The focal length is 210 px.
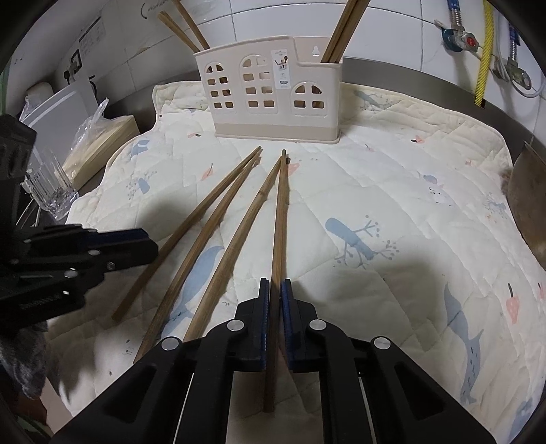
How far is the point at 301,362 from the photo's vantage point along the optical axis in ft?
0.218

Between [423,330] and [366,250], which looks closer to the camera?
[423,330]

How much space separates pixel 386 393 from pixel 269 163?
0.228 m

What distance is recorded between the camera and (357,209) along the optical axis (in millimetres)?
170

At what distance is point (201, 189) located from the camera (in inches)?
8.39

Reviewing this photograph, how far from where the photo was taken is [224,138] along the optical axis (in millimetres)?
294

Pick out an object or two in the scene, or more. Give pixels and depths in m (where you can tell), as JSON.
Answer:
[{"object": "wooden box", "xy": [102, 143], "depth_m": 0.333}, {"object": "glass", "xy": [51, 191]}]

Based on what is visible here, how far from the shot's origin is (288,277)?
5.40 inches

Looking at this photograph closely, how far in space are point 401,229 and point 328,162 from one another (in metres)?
0.112

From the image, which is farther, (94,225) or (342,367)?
(94,225)

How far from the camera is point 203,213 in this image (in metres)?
0.188

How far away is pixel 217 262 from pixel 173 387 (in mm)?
105

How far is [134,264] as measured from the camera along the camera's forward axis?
119mm

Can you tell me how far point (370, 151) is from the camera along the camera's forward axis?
0.232 metres

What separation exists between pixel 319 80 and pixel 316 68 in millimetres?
15

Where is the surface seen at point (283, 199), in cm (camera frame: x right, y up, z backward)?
(0.9, 2.9, -18.2)

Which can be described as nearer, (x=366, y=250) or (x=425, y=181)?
(x=366, y=250)

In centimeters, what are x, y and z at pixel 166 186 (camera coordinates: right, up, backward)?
(-13.0, 5.6, -22.8)
